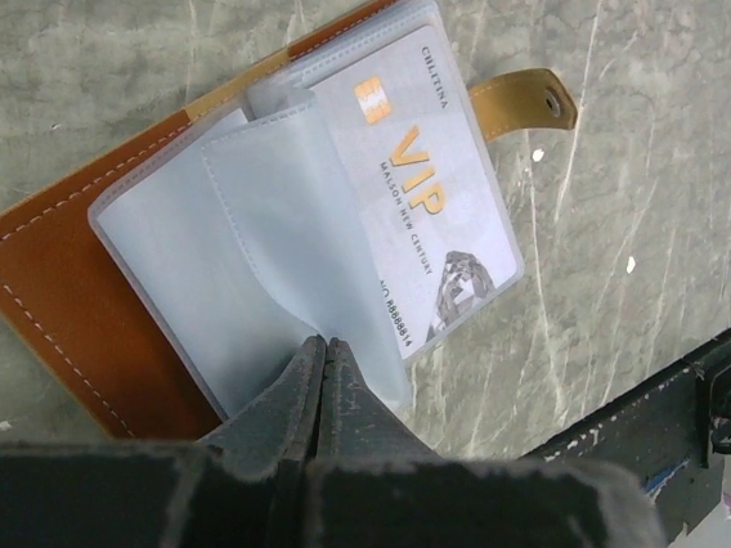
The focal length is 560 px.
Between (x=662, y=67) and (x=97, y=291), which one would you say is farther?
(x=662, y=67)

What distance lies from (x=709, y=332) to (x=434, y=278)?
12.41 inches

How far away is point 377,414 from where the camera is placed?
91 mm

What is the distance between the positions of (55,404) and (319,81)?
101 millimetres

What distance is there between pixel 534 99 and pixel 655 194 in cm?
16.8

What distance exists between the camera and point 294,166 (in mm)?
126

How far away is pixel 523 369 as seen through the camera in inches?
9.75

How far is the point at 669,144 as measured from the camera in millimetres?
328

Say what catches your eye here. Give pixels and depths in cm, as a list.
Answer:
- silver VIP card (433,191): 16.7 cm
- marble table (1,49): 11.4 cm
- card holder (46,293): 11.9 cm
- snap strap (523,98): 19.5 cm

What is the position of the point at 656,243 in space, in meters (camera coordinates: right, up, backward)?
(0.170, 0.018, -0.327)

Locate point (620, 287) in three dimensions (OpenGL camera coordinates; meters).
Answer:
(0.138, -0.007, -0.301)

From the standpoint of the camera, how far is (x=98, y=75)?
5.00 inches

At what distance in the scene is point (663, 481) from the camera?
0.350 meters

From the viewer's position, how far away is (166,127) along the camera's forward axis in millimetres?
135

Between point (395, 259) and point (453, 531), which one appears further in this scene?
point (395, 259)

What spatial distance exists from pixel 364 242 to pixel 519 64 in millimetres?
131

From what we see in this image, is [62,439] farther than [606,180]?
No

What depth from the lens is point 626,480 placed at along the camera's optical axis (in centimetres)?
3.3
